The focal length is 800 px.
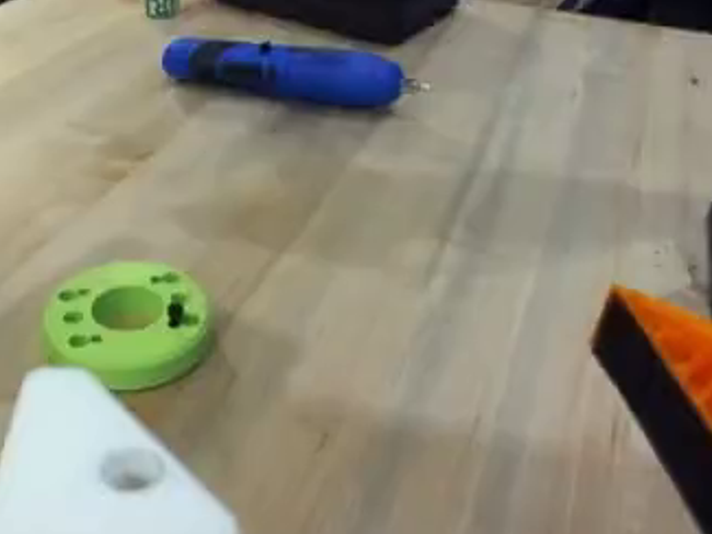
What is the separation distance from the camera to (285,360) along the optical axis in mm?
417

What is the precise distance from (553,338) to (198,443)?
0.678ft

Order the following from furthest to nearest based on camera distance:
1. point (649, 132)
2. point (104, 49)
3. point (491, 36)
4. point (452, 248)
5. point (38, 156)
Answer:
point (491, 36)
point (104, 49)
point (649, 132)
point (38, 156)
point (452, 248)

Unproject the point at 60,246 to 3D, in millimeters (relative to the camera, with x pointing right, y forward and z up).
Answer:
(-184, 477, 13)

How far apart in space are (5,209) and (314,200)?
0.21 meters

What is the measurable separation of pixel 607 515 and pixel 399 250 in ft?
0.67

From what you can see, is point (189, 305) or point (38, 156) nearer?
point (189, 305)

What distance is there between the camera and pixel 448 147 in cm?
63.3

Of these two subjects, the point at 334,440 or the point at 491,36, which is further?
the point at 491,36

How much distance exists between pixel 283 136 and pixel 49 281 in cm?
24.4

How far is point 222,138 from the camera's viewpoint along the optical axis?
615 mm

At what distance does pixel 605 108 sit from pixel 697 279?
245mm

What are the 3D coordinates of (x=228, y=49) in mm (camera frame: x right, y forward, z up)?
(-108, 671, 185)

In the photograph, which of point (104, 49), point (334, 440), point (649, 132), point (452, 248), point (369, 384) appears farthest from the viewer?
point (104, 49)

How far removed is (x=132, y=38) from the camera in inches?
30.68

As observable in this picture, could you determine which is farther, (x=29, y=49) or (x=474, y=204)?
(x=29, y=49)

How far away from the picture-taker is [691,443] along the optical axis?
0.19 m

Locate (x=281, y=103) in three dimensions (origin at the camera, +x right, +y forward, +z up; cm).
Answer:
(-6.4, 67.7, 13.9)

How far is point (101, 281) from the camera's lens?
42.1cm

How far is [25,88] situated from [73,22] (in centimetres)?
17.3

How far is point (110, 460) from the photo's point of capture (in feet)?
0.43

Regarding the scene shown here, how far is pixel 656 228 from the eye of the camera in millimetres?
563

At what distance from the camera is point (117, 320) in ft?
1.38
